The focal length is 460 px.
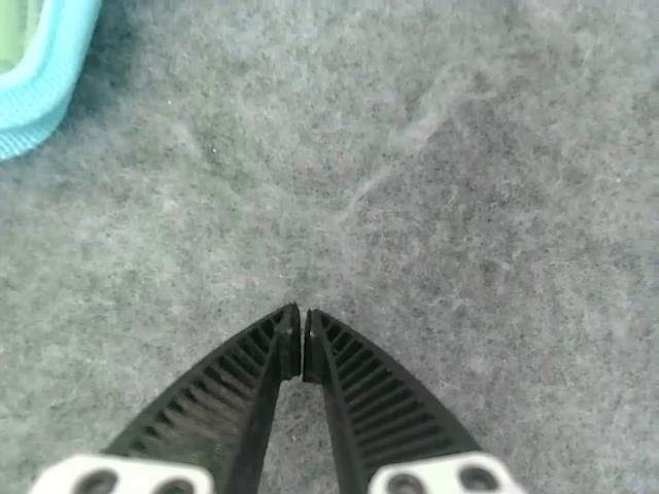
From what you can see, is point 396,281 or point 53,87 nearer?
point 53,87

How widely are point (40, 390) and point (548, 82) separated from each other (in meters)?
0.176

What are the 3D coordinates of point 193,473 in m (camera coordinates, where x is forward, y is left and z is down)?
(0.070, 0.022, 0.034)

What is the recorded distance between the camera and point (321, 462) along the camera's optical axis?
0.436ft

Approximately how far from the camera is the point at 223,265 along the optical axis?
132 millimetres

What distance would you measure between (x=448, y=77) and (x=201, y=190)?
0.276ft

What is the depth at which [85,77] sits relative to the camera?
0.426 feet

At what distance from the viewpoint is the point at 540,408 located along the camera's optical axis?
0.480ft

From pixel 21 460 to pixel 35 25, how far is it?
11.8 centimetres

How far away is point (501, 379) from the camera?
145 millimetres

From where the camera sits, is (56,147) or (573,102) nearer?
(56,147)

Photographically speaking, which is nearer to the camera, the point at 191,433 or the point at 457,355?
the point at 191,433

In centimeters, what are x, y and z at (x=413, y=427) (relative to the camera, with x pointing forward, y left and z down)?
(8.6, -1.4, 3.3)

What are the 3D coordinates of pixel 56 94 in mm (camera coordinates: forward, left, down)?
(115, 70, -38)

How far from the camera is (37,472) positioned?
0.400 feet

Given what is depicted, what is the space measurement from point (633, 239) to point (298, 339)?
117mm

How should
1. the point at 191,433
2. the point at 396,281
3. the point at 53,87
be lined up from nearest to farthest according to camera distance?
the point at 191,433, the point at 53,87, the point at 396,281

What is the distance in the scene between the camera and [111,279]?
0.418 feet

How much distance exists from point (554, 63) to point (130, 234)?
0.143m

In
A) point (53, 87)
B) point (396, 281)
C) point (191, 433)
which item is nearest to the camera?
point (191, 433)

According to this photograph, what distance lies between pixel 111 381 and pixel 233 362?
0.151ft

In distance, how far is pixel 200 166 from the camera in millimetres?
133

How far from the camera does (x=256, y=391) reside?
0.095m
